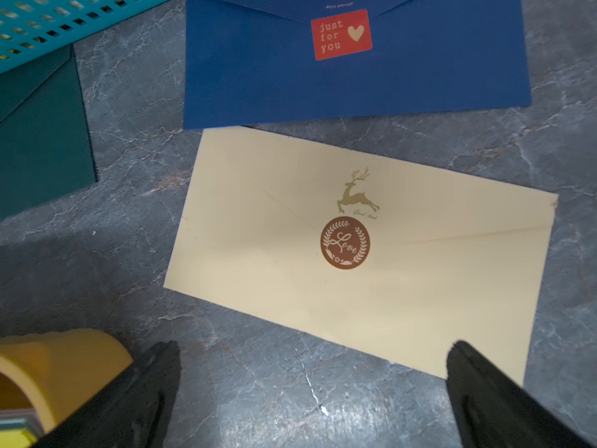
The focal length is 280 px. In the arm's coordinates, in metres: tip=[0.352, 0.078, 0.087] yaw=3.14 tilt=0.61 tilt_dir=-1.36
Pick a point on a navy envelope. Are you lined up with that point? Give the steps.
Navy envelope: pixel (353, 82)
Going straight down, the gripper lands at: (332, 302)
Offset right in the image ≈ 0.014 m
Offset up in the image ≈ 0.129 m
Image right, in the arm's axes = (cos(yaw), sin(yaw)) = (cos(3.14), sin(3.14)) = (-1.000, 0.002)
Image up, in the arm's axes = (-sin(yaw), cos(yaw)) = (-0.002, -1.000)
Move = offset right · image right + offset up · image up = 0.014 · (-1.000, 0.002) + 0.129 · (-0.002, -1.000) = (-0.014, -0.129) m
Target = tip + move = (0.352, 0.078) + (-0.014, -0.129) = (0.338, -0.051) m
Length of the move = √((-0.014)² + (-0.129)²) = 0.130 m
Lined up (within 0.02 m)? 0.130 ≥ 0.02, so no
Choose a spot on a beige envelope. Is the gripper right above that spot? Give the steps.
Beige envelope: pixel (353, 294)
Going straight down, the gripper lands at: (332, 302)
Offset right in the image ≈ 0.012 m
Offset up in the image ≈ 0.004 m
Image right, in the arm's axes = (cos(yaw), sin(yaw)) = (cos(3.14), sin(3.14)) = (-1.000, 0.002)
Image up, in the arm's axes = (-sin(yaw), cos(yaw)) = (-0.002, -1.000)
Move = offset right · image right + offset up · image up = 0.012 · (-1.000, 0.002) + 0.004 · (-0.002, -1.000) = (-0.012, -0.004) m
Target = tip + move = (0.352, 0.078) + (-0.012, -0.004) = (0.340, 0.074) m
Length of the move = √((-0.012)² + (-0.004)²) = 0.013 m
Lined up (within 0.02 m)? 0.013 < 0.02, so yes
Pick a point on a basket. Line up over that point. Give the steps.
Basket: pixel (5, 12)
Going straight down, the gripper lands at: (332, 302)
Offset right in the image ≈ -0.188 m
Offset up in the image ≈ 0.158 m
Image right, in the arm's axes = (cos(yaw), sin(yaw)) = (cos(3.14), sin(3.14)) = (-1.000, 0.002)
Image up, in the arm's axes = (-sin(yaw), cos(yaw)) = (-0.002, -1.000)
Move = offset right · image right + offset up · image up = -0.188 · (-1.000, 0.002) + 0.158 · (-0.002, -1.000) = (0.188, -0.158) m
Target = tip + move = (0.352, 0.078) + (0.188, -0.158) = (0.540, -0.080) m
Length of the move = √(0.188² + (-0.158)²) = 0.246 m
Lined up already (within 0.02 m)? 0.246 ≥ 0.02, so no
